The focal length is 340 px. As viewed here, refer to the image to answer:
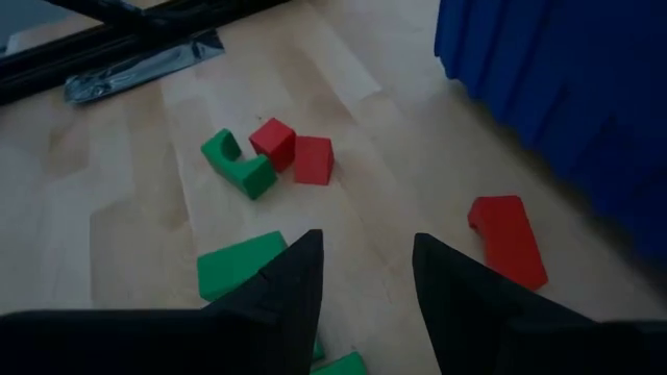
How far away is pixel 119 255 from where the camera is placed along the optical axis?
0.278 metres

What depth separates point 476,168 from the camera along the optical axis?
28.1 cm

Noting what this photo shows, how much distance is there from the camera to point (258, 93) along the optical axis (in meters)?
0.368

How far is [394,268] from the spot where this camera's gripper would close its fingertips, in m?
0.143

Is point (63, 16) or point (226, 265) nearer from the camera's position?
point (226, 265)

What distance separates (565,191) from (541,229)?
42 millimetres

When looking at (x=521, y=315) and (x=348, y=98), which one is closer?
(x=521, y=315)

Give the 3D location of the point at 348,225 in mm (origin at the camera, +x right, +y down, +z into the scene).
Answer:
(10, 29, 266)

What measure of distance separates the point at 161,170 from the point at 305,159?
14.7 cm

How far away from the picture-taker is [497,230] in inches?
8.65

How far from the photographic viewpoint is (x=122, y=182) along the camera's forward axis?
1.055ft

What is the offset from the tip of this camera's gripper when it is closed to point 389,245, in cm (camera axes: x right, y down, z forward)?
(2.9, 2.4, 14.4)

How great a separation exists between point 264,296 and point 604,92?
8.08 inches

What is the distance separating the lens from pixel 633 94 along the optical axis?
16.5cm

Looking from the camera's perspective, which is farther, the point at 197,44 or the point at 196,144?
the point at 197,44

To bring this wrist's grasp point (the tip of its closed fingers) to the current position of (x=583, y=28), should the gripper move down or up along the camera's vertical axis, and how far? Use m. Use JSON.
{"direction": "up", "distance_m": 0.101}

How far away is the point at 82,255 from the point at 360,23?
14.97 inches

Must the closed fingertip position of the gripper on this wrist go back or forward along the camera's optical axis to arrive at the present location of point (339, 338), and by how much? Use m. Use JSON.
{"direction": "forward", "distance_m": 0.113}

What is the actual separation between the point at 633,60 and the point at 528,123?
8.5 centimetres

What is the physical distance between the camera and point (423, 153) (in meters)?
0.296

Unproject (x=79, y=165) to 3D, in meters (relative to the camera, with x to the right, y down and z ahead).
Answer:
(-0.262, -0.024, 0.342)

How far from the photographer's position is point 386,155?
0.299 meters

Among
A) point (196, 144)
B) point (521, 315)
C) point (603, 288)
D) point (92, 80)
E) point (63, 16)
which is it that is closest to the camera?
point (521, 315)

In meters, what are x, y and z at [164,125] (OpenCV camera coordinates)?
(-0.183, -0.067, 0.358)

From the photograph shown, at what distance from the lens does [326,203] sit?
0.280 meters

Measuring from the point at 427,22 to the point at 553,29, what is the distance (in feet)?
0.784

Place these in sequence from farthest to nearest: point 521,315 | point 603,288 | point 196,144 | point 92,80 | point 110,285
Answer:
1. point 92,80
2. point 196,144
3. point 110,285
4. point 603,288
5. point 521,315
